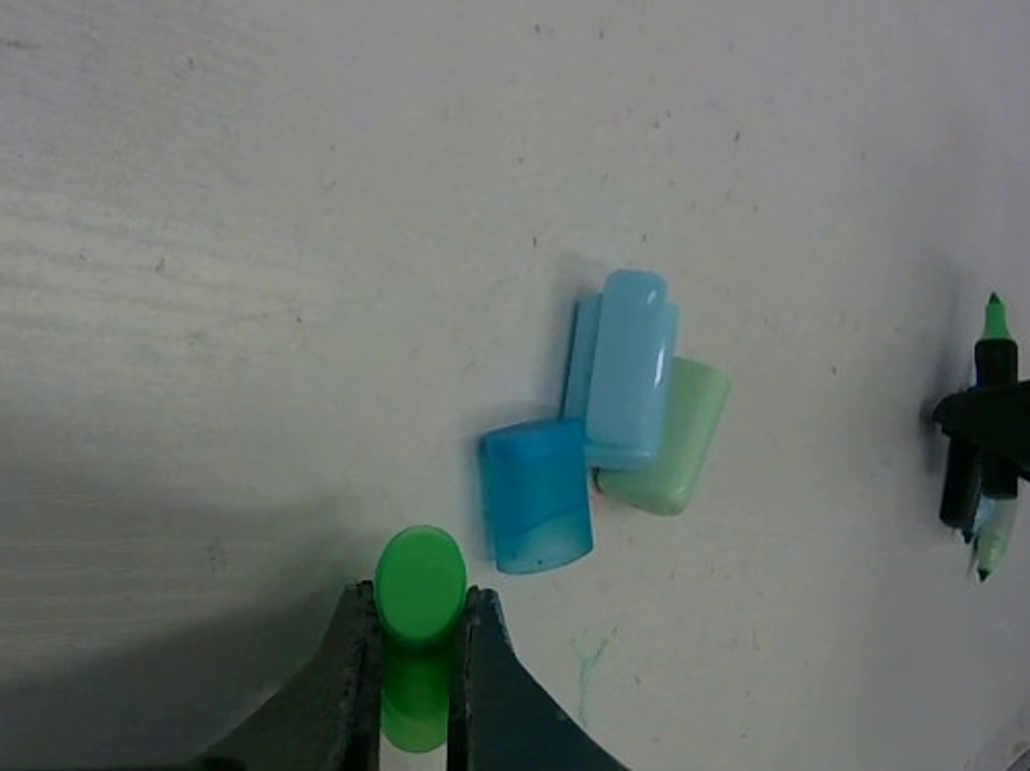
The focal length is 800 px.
how wide is the light blue cap near (x=626, y=327), more than 0.5 inches? Write 1 for yes and 0 for no.
1
Please tell me how long the light blue cap near (x=626, y=327) is. [inches] Leave out the unit.
1.8
How far does the light blue cap near (x=626, y=327) lie from the point of view of this shot, in inches? Leave out the unit.
7.2
